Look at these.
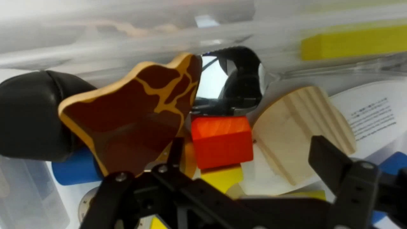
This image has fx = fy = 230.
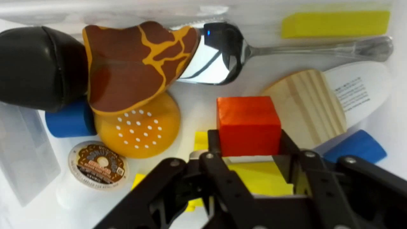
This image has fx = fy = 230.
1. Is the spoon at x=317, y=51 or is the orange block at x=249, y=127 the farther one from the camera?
spoon
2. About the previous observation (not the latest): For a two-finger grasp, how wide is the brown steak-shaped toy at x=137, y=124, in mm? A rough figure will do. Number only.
76
